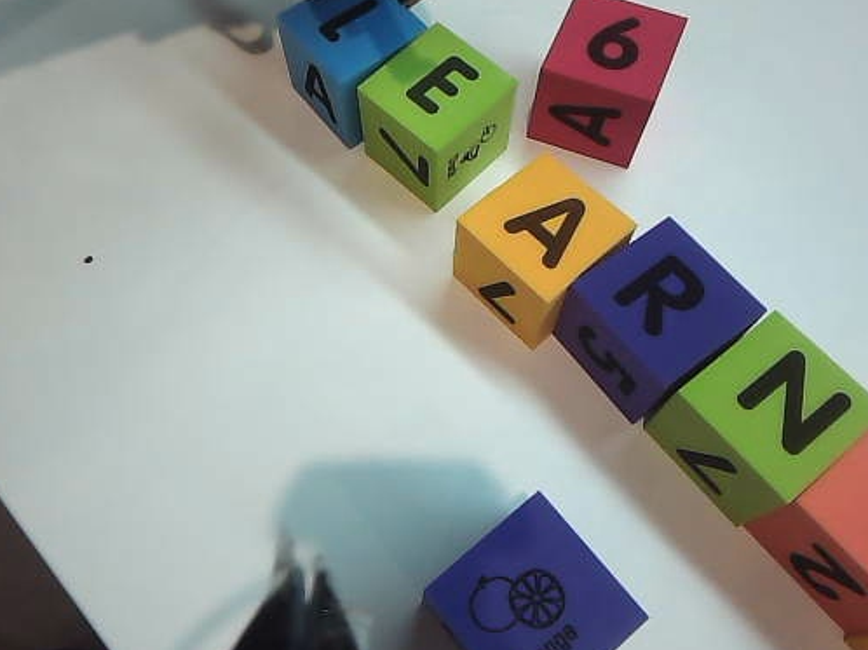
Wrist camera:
> With respect to the red block at <609, 75>, what is the relative position of the purple block at <534, 605> along the camera's left/right, up/down and forward/back axes?
Left 4.9 centimeters, down 19.2 centimeters, back 8.7 centimeters.
> Is the red block at <609, 75> under 2.4 centimeters across? Answer yes or no.
No.
